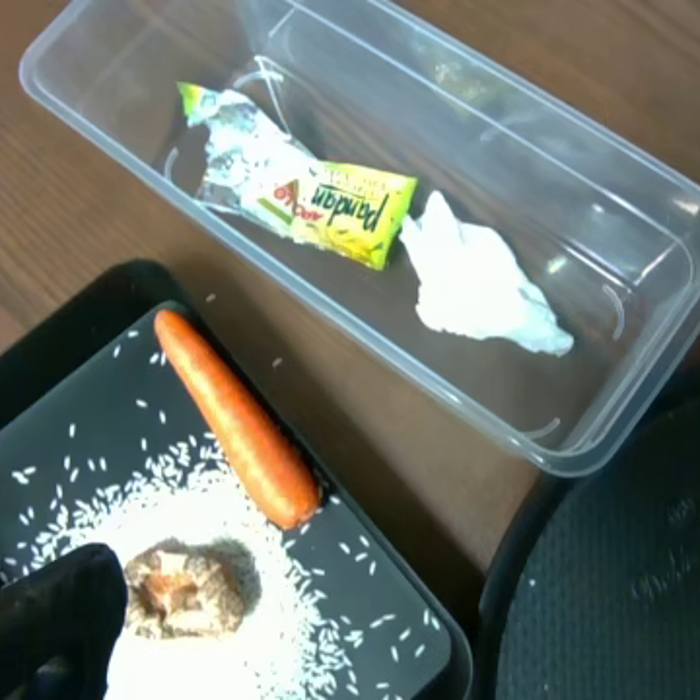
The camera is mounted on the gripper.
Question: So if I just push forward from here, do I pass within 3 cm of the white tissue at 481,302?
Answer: nope

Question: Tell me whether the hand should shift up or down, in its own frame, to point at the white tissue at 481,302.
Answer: Go down.

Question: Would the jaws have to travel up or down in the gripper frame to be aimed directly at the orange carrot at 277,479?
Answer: It's down in the gripper's frame.

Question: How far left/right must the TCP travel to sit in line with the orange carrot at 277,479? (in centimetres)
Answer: Around 7.0 cm left.

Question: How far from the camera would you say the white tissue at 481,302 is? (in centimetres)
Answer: 31.2 cm.

